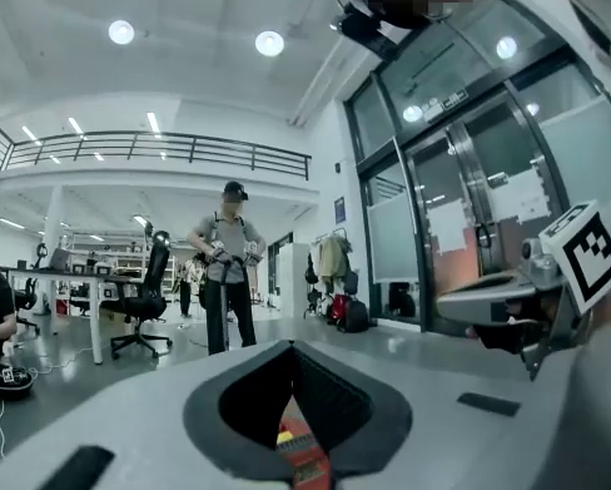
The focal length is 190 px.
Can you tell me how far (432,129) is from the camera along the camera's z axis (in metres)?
2.101

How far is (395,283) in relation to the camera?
2.780 meters

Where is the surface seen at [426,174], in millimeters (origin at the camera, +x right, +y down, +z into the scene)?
(1653, -952, 2283)

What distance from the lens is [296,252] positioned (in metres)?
4.280

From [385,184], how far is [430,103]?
4.668 feet

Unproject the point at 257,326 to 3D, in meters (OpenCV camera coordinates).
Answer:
(-0.790, 1.365, 2.916)

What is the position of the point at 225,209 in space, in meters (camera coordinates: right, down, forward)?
(-0.659, -0.297, 1.473)

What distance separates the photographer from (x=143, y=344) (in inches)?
51.65

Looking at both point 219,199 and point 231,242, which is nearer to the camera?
point 231,242

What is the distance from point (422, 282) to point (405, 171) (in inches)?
62.06

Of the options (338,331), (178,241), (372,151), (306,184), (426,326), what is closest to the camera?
(426,326)

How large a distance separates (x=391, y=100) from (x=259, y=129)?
3068 millimetres

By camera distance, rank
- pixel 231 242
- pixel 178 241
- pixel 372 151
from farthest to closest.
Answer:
pixel 178 241 → pixel 372 151 → pixel 231 242

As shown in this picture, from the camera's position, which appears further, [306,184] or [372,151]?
[306,184]

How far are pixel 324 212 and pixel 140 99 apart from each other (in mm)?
5712

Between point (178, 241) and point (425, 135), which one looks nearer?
point (425, 135)

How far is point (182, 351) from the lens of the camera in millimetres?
1561

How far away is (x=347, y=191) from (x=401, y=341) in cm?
252.1

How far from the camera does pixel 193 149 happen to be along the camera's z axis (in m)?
3.352

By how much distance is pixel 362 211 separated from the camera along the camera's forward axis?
10.928 feet

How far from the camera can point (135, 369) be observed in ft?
3.264

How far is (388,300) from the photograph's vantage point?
2.870m

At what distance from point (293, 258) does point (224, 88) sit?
4.554m
